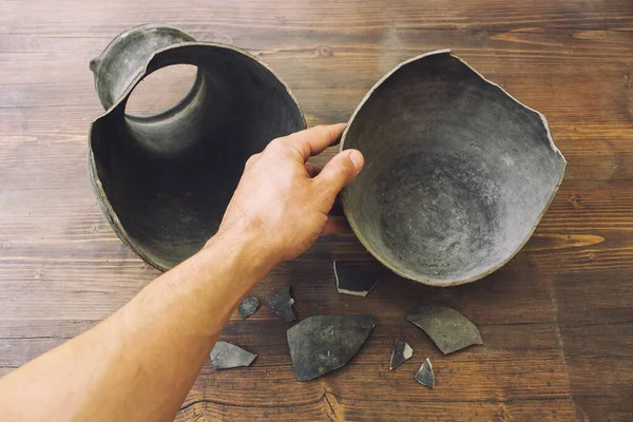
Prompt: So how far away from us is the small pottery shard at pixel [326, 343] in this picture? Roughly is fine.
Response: about 0.84 metres

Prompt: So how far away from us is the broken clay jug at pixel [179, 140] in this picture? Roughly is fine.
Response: about 0.90 metres

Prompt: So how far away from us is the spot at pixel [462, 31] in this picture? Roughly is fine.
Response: about 0.98 metres

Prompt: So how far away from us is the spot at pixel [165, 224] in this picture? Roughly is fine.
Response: about 0.83 metres

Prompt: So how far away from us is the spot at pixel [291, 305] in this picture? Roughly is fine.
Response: about 0.86 metres

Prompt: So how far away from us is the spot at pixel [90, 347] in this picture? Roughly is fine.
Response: about 0.66 metres

